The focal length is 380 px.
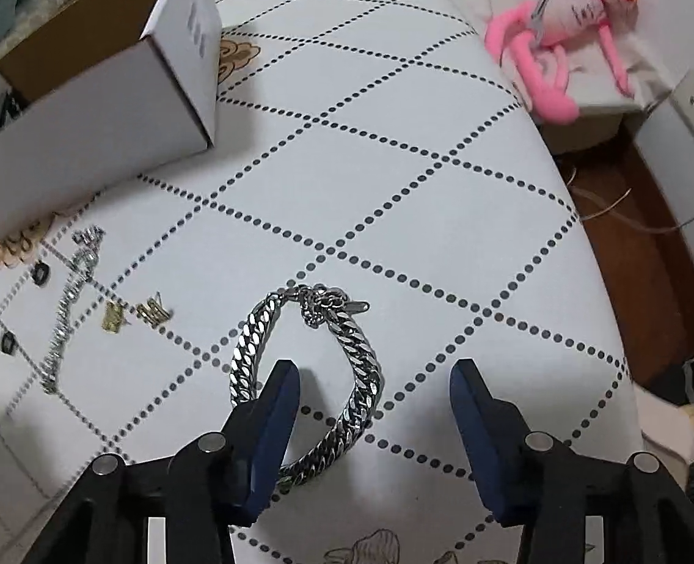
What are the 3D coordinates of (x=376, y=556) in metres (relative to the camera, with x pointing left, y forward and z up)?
(-0.009, 0.109, -0.098)

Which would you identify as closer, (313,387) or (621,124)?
(313,387)

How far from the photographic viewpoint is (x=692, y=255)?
0.471 m

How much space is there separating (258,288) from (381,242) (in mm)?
51

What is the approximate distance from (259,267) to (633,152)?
2.549 ft

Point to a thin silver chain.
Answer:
(69, 297)

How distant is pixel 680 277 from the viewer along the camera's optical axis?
0.509m

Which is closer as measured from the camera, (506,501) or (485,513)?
(506,501)

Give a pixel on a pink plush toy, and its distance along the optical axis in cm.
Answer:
[560,36], 48.5 cm

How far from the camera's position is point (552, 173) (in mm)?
147

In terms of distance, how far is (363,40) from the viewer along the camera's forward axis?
0.186 meters

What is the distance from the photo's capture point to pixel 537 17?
18.41 inches

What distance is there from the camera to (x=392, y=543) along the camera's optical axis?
0.360 ft

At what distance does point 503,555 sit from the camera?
0.103m

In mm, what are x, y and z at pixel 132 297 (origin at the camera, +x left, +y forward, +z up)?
(97, 150, -8)

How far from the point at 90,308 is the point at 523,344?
0.190m

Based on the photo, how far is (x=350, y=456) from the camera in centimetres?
12.2

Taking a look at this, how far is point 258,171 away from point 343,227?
50 mm

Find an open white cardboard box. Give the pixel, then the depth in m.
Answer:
(96,128), 0.131 m

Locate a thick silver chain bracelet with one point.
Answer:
(310,347)

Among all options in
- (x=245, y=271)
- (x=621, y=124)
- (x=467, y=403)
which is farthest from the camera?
(x=621, y=124)
